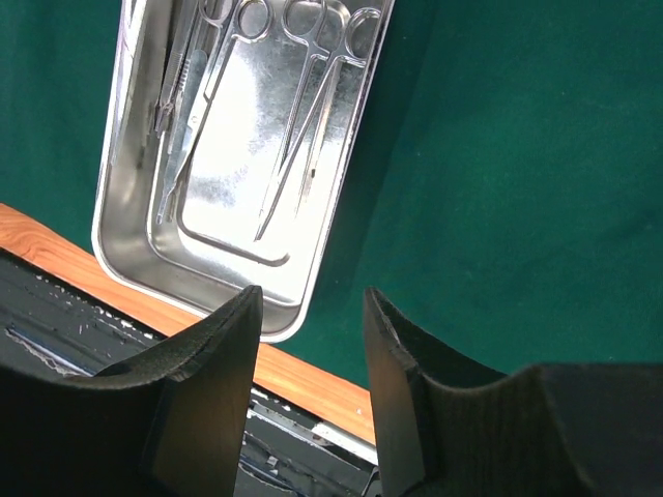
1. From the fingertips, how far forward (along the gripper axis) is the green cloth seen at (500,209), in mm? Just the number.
86
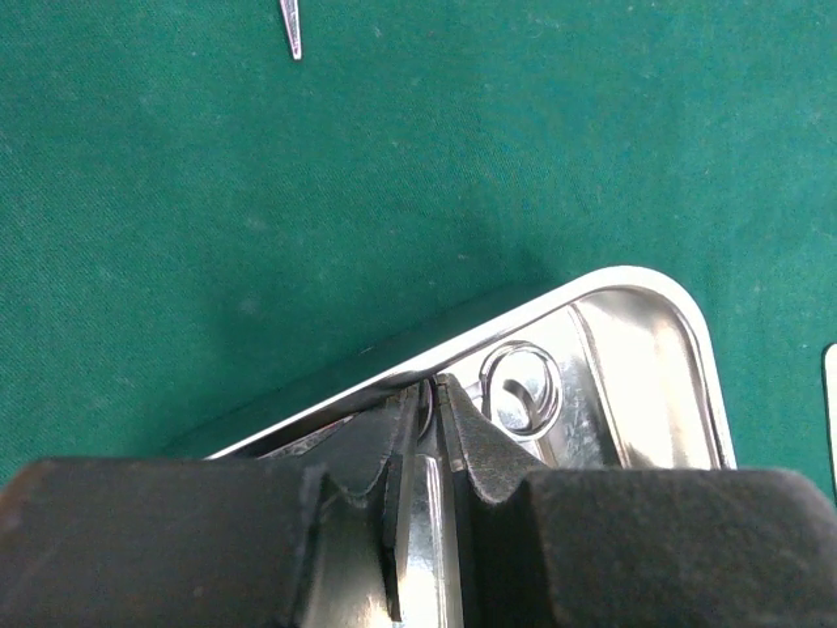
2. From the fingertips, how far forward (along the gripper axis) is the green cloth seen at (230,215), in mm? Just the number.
19
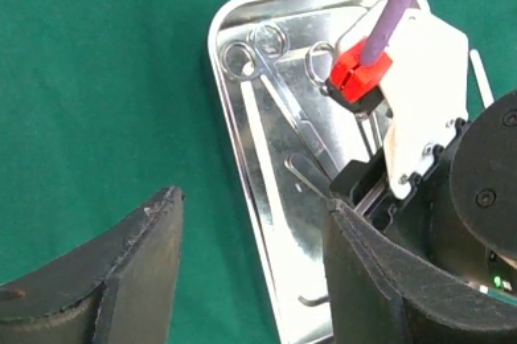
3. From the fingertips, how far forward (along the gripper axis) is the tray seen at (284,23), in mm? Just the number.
209
